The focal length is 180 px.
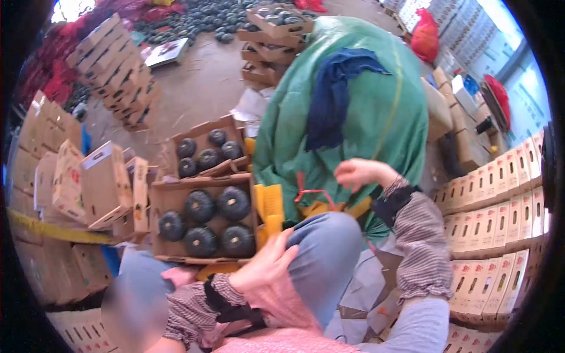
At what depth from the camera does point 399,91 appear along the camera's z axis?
45.1cm

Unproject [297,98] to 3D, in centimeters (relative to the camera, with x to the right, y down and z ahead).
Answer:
(5.6, -23.1, 57.2)

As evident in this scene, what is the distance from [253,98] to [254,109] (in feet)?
0.20

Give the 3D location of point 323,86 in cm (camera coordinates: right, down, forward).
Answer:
(13.5, -25.3, 51.7)

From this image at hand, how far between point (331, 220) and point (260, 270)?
19.4 cm

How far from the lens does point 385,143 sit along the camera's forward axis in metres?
0.53

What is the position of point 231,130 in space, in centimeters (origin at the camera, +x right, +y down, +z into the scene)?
(-20.7, -15.7, 73.8)

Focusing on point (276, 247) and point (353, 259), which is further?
point (353, 259)

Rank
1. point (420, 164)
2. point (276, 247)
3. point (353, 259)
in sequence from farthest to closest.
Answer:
point (420, 164)
point (353, 259)
point (276, 247)

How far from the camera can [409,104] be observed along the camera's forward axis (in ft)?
1.47

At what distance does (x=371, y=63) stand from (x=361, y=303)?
1021 mm

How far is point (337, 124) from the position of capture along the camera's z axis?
0.58 m

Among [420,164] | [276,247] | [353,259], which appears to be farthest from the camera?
[420,164]

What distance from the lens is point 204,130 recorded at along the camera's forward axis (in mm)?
724

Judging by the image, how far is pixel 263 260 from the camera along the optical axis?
0.918ft

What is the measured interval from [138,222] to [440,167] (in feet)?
5.54

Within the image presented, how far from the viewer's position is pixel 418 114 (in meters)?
0.45

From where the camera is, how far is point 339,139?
61.8cm

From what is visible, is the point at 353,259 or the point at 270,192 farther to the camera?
the point at 270,192

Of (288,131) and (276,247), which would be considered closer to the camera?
(276,247)

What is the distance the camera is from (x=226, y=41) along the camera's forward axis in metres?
1.12

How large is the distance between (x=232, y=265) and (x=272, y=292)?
0.388 feet

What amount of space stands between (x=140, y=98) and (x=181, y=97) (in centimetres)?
28.3
